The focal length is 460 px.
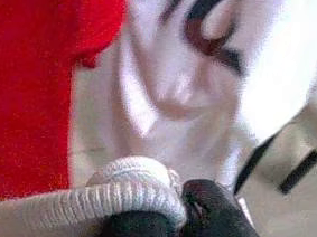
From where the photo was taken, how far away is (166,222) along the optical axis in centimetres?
7.3

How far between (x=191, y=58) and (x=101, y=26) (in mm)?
207

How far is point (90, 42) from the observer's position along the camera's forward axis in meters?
0.359

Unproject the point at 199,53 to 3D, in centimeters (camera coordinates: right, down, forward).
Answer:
(4.6, -7.3, 52.7)

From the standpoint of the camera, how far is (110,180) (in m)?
0.080

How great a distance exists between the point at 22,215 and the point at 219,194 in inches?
1.40

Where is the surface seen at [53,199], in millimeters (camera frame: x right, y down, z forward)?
(-18, 14, 76)

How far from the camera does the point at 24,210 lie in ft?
0.263

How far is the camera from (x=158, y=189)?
0.075 m

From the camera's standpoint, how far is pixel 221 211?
7.4 centimetres

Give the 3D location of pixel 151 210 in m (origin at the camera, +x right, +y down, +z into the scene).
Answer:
(-0.001, 0.015, 0.073)

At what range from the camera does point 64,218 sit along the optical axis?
0.075m

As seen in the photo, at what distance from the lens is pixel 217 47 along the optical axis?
1.650 feet

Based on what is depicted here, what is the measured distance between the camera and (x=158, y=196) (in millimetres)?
74
